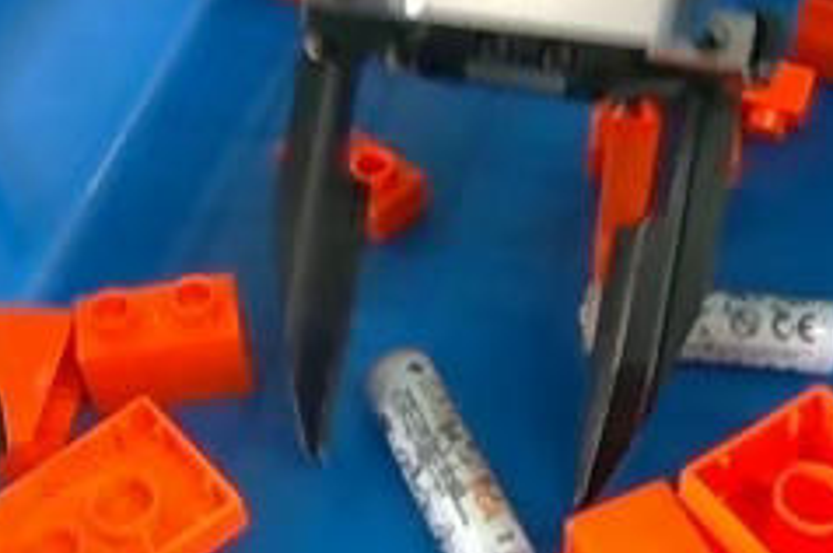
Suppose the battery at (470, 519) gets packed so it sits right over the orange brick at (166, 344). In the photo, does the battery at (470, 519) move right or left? Left.
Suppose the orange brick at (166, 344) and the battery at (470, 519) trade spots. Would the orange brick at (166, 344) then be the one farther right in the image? Yes.
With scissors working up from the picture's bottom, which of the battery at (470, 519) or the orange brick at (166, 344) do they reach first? The battery.
